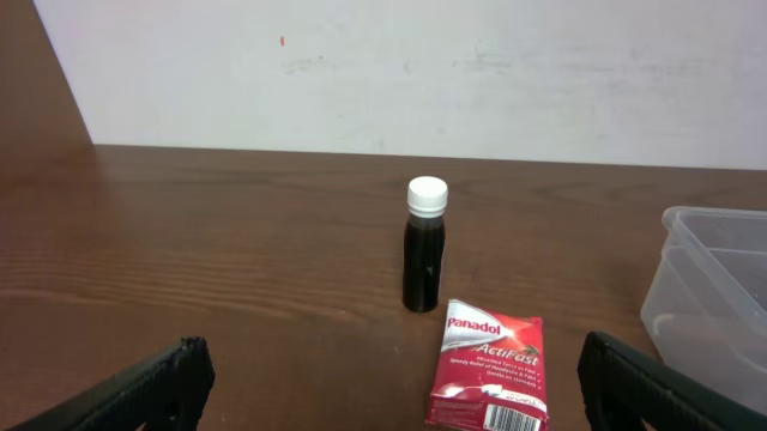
Query: After spinning the image a full circle, would the container at (704, 316) lie left or right of centre?
Result: right
Query: Using the usual image convention with the origin at the top-left corner, which has a greater row index: the red Panadol packet at (488, 393) or the white cap at (427, 189)?
Result: the red Panadol packet
